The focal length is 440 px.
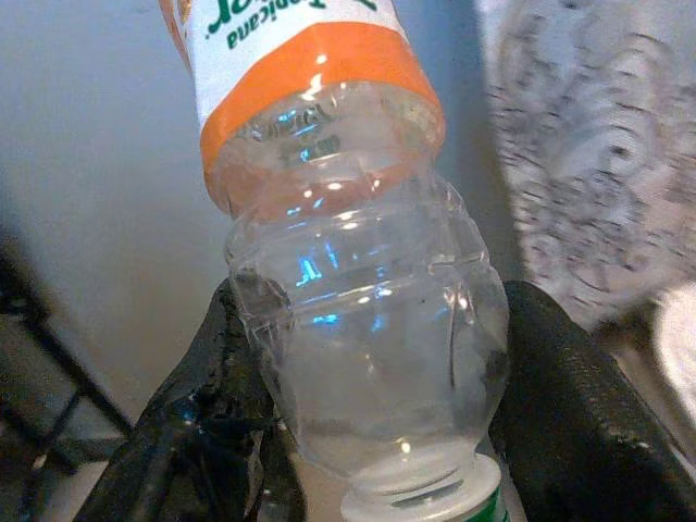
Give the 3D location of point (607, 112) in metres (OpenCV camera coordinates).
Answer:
(0.170, -0.094, 0.288)

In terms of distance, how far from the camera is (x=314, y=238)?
69 millimetres

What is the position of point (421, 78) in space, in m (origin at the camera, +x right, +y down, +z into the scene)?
(0.014, -0.034, 0.083)

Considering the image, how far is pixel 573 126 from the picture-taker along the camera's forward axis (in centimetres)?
29.9

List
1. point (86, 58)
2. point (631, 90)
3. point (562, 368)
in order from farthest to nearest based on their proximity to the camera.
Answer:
point (86, 58) > point (631, 90) > point (562, 368)

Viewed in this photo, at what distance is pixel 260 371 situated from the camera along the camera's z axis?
0.073m

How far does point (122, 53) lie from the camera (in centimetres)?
47.1

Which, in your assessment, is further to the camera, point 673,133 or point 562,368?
point 673,133

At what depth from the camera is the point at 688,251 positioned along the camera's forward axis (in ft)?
1.085

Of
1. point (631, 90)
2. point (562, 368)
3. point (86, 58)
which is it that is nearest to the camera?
point (562, 368)

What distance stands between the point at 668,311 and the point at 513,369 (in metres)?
0.337

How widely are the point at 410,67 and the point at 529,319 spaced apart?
5.0 centimetres

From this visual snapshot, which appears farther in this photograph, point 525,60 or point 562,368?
point 525,60

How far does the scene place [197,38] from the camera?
8.0 centimetres

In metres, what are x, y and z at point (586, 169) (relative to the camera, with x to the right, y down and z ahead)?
(0.167, -0.061, 0.307)

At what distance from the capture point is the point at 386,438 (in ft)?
0.225

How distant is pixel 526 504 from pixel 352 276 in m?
0.047

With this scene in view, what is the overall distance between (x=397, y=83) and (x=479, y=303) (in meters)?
0.041

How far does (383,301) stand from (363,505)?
32mm

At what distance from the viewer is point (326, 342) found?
2.66 inches

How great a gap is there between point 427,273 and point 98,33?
0.534 meters

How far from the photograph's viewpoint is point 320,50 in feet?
0.236

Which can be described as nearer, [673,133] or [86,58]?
[673,133]
